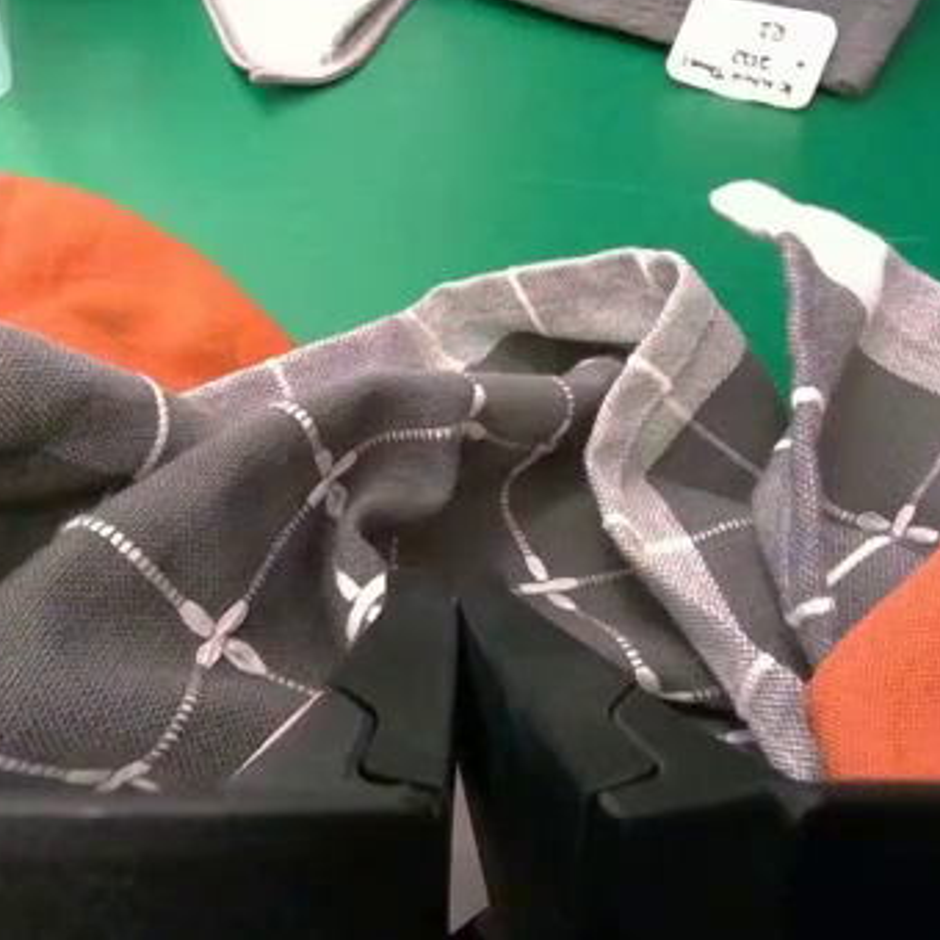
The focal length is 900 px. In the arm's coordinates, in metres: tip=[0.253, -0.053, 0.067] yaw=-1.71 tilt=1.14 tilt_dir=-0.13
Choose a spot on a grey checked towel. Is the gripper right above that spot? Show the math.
Grey checked towel: pixel (297, 593)
Going straight down, the gripper lands at: (428, 839)
Offset right in the image ≈ -0.021 m
Offset up in the image ≈ 0.017 m
Image right, in the arm's axes = (cos(yaw), sin(yaw)) = (cos(-1.71), sin(-1.71)) = (-0.139, -0.990)
Image up, in the arm's axes = (-sin(yaw), cos(yaw)) = (0.990, -0.139)
Move = offset right × image right + offset up × image up = -0.021 × (-0.139, -0.990) + 0.017 × (0.990, -0.139) = (0.020, 0.018) m
Target = tip + move = (0.253, -0.053) + (0.020, 0.018) = (0.273, -0.035) m
Length of the move = √(0.020² + 0.018²) = 0.027 m
Lined up (within 0.02 m)? 0.027 ≥ 0.02, so no
